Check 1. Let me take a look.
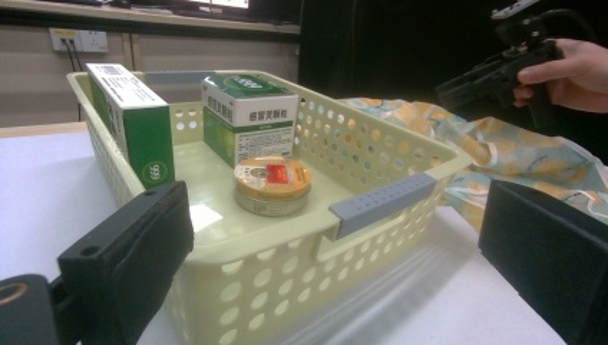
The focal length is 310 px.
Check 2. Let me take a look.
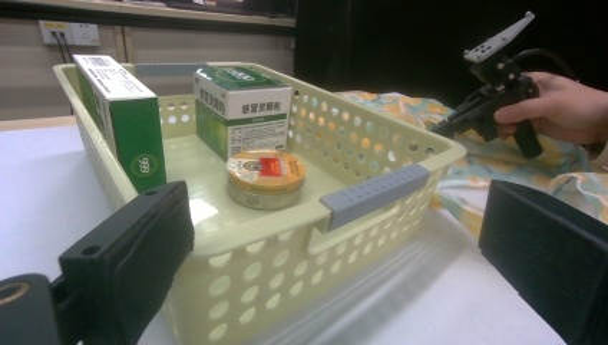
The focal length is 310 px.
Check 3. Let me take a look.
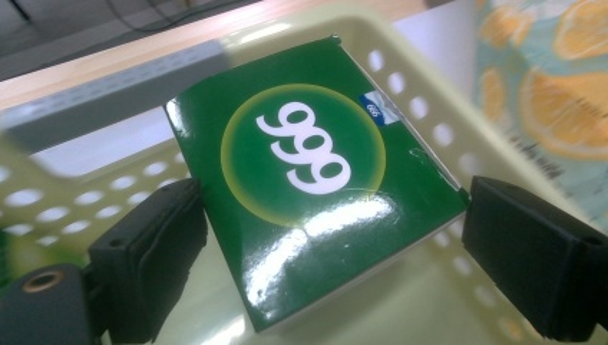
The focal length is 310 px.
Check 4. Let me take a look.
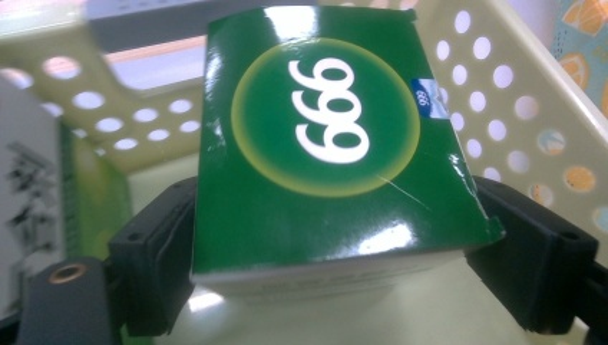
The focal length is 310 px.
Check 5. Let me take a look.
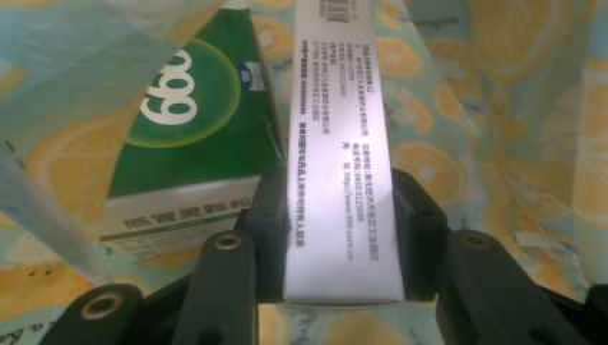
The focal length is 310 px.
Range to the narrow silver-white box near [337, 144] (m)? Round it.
0.09 m
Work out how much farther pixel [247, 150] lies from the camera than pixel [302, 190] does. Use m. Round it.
0.03 m
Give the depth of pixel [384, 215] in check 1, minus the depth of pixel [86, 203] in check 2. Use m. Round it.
-0.09 m
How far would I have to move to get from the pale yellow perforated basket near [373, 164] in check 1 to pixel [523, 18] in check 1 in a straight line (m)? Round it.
0.27 m
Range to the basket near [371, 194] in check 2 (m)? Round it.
0.15 m
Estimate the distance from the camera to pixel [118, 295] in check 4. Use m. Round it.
0.06 m
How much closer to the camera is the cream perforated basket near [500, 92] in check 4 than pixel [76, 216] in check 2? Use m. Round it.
0.11 m
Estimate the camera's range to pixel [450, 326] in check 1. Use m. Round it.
0.19 m
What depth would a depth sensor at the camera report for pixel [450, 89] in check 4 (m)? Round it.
0.14 m
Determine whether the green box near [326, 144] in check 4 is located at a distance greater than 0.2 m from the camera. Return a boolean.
false
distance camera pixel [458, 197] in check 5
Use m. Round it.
0.21 m
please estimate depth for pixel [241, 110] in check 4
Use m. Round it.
0.08 m
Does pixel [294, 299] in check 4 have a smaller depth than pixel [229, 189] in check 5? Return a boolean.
false
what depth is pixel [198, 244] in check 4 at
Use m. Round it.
0.06 m
